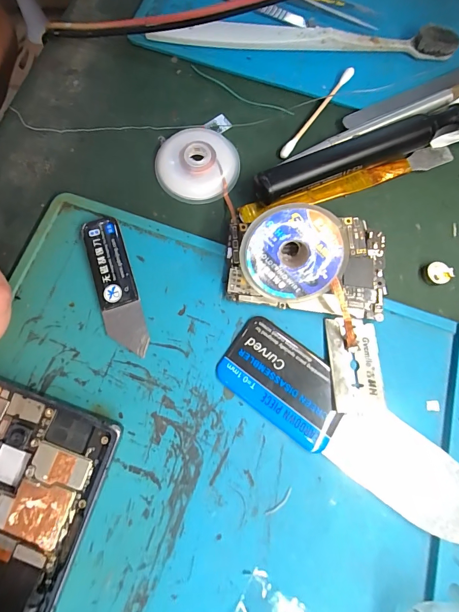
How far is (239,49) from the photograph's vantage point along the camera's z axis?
7.22 inches

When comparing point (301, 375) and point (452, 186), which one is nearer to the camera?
point (301, 375)

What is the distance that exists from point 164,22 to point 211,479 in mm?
222

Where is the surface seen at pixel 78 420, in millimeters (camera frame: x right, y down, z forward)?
(-64, 46, 152)

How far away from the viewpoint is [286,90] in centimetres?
18.6

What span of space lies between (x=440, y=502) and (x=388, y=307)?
7.8 centimetres

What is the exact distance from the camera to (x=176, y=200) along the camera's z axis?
173 mm

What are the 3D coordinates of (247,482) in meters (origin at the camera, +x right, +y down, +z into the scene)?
(0.006, 0.070, 0.159)

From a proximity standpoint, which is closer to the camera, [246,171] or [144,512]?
[144,512]

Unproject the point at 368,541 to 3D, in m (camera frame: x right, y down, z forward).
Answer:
(0.053, 0.089, 0.160)

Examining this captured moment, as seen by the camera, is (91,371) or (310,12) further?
(310,12)

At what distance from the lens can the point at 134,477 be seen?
0.509 feet

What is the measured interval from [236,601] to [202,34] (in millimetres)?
267

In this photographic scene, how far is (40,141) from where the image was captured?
0.168 meters

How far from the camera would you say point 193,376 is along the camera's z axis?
6.38 inches

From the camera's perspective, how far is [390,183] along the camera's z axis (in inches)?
7.23

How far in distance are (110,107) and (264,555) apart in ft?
0.739

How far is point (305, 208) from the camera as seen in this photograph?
0.458ft

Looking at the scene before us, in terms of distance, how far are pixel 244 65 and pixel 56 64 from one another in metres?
0.113

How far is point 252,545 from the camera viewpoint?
0.514 feet

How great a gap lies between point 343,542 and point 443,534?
0.039 metres
